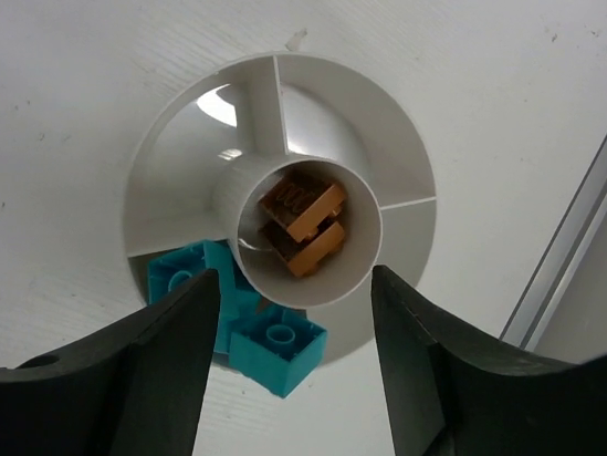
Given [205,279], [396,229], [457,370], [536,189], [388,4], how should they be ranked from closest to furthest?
[457,370]
[205,279]
[396,229]
[388,4]
[536,189]

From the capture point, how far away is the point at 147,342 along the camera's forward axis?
0.086 meters

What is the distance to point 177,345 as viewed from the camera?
102 mm

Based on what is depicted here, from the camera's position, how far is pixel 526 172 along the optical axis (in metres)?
0.347

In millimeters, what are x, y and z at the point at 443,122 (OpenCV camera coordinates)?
(103, -77, 316)

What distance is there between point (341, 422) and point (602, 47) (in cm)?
36.6

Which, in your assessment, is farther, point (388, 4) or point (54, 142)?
point (388, 4)

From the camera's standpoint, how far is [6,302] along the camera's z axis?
0.841ft

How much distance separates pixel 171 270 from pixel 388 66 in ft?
0.664

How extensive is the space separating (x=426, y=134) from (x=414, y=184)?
4.12 inches

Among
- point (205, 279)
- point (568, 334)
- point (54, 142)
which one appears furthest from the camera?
point (568, 334)

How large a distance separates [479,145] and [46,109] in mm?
290

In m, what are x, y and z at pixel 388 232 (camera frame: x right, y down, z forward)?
(0.045, 0.003, 0.229)

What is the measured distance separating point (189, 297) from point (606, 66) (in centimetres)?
39.5

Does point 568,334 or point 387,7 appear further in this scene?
point 568,334

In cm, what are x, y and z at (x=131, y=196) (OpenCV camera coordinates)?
(-7.0, -1.3, 17.8)

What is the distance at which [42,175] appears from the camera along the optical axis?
249mm

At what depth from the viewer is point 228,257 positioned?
190mm

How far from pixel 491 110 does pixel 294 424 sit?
0.279 m

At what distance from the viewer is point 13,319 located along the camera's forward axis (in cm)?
25.9

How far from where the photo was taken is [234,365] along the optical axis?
0.197 m

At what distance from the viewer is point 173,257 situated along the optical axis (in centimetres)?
18.7
